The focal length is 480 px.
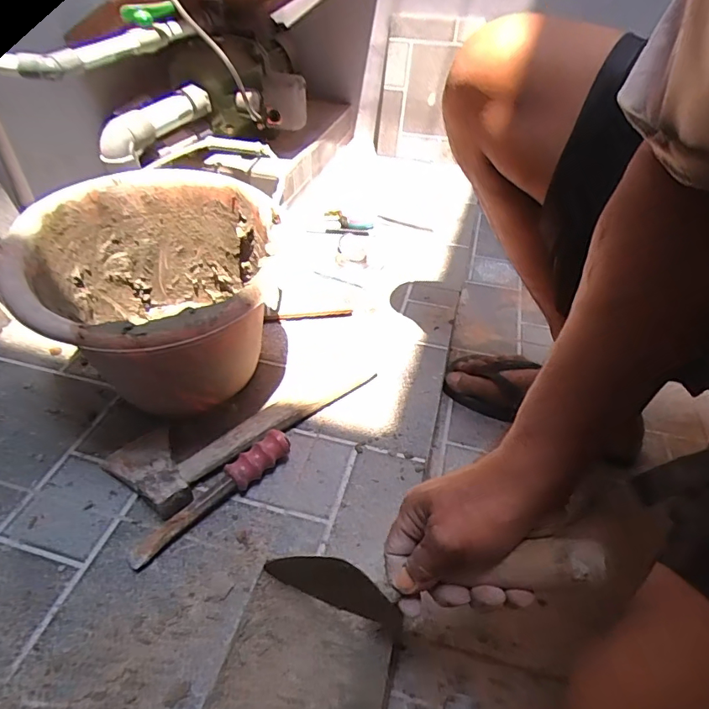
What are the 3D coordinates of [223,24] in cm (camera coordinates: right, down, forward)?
(-24.0, -60.2, 87.3)

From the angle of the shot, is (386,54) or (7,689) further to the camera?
(386,54)

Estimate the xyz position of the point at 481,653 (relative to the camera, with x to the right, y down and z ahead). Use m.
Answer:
(0.126, 0.296, 0.473)

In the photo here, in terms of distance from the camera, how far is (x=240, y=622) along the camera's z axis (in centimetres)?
41.6

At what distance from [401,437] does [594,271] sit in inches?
11.70

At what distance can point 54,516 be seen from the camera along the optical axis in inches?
18.93

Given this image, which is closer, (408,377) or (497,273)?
(408,377)

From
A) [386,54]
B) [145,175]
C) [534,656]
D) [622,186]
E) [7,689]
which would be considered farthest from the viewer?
[386,54]

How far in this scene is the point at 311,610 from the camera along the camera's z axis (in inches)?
16.85

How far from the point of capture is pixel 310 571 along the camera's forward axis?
391 mm

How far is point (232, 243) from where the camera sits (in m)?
0.623

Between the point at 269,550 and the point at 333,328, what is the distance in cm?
34.5

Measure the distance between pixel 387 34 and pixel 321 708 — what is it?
1.349 meters

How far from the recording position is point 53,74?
638mm

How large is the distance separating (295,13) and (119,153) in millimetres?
779

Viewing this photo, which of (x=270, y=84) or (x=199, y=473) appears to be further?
(x=270, y=84)

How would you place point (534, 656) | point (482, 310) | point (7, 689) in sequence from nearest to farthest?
point (7, 689)
point (534, 656)
point (482, 310)

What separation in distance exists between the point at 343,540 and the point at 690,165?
0.402 meters

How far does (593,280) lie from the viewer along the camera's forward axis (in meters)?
0.332

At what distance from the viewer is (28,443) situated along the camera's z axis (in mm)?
541

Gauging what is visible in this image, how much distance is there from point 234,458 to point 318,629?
0.619ft

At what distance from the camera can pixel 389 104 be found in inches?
47.77

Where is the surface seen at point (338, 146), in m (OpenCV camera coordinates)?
(-0.039, -0.526, 1.210)
